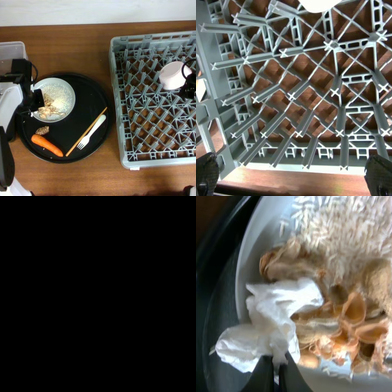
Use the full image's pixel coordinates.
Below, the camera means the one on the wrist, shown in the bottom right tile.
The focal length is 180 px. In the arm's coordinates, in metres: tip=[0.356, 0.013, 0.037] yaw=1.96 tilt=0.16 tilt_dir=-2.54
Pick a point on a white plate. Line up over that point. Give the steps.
White plate: pixel (249, 256)
Going straight down, the gripper lands at: (278, 324)
Gap right in the picture ≈ -0.017 m
Gap up in the picture ≈ 0.050 m
Picture right, in the arm's axes = (cos(yaw), sin(yaw)) = (cos(1.96), sin(1.96)) = (-0.379, 0.925)
Picture up, in the arm's axes = (-sin(yaw), cos(yaw)) = (-0.925, -0.379)
Move = gap right × picture right + gap up × picture up = -0.017 × (-0.379, 0.925) + 0.050 × (-0.925, -0.379) = (-0.040, -0.035) m
New position = tip + move = (0.356, 0.013) + (-0.040, -0.035) = (0.316, -0.022) m
Length of the move = √((-0.040)² + (-0.035)²) = 0.053 m
Lined up before moving (within 0.02 m)? 0.053 ≥ 0.02, so no
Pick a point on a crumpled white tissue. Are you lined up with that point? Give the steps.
Crumpled white tissue: pixel (269, 324)
Going straight down, the gripper lands at: (278, 324)
Gap right in the picture ≈ -0.004 m
Gap up in the picture ≈ 0.017 m
Picture right, in the arm's axes = (cos(yaw), sin(yaw)) = (cos(1.96), sin(1.96)) = (-0.379, 0.925)
Picture up, in the arm's axes = (-sin(yaw), cos(yaw)) = (-0.925, -0.379)
Move = gap right × picture right + gap up × picture up = -0.004 × (-0.379, 0.925) + 0.017 × (-0.925, -0.379) = (-0.014, -0.010) m
New position = tip + move = (0.356, 0.013) + (-0.014, -0.010) = (0.342, 0.003) m
Length of the move = √((-0.014)² + (-0.010)²) = 0.017 m
Lined up (within 0.02 m)? 0.017 < 0.02, so yes
